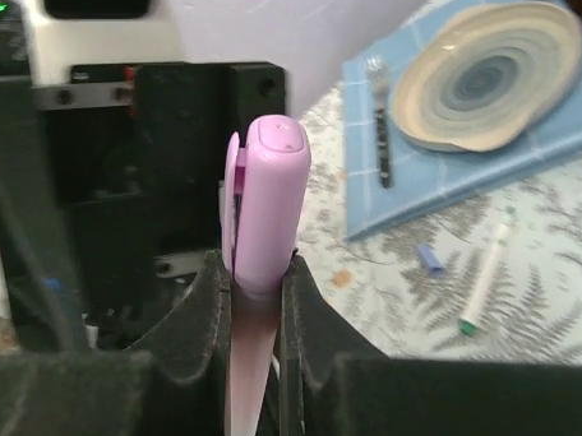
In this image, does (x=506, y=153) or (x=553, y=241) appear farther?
(x=506, y=153)

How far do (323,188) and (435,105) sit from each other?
154 mm

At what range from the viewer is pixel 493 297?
1.276 feet

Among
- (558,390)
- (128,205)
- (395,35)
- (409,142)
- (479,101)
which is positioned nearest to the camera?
(558,390)

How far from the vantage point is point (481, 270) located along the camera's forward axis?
404mm

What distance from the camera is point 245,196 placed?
10.9cm

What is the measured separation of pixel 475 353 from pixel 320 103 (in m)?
0.423

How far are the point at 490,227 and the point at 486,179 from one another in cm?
4.2

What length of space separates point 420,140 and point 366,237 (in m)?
0.109

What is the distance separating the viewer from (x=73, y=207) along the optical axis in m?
0.180

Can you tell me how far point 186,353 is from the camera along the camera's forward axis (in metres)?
0.077

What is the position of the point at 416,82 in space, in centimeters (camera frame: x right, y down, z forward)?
(14.0, -15.2, 56.3)

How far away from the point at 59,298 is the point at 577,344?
322mm

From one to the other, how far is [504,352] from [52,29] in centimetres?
34.2

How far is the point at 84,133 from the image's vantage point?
0.583 feet

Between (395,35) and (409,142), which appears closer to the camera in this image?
(409,142)

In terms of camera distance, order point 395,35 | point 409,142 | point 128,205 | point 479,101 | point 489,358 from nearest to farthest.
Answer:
point 128,205 < point 489,358 < point 479,101 < point 409,142 < point 395,35

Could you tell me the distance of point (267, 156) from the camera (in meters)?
0.105

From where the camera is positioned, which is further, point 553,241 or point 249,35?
point 249,35

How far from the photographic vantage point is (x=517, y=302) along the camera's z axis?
37.6cm

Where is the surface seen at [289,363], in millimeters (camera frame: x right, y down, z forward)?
(0, 21, 73)

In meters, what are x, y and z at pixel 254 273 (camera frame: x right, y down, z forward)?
(-0.009, 0.013, 0.118)

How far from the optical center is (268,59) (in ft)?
2.266
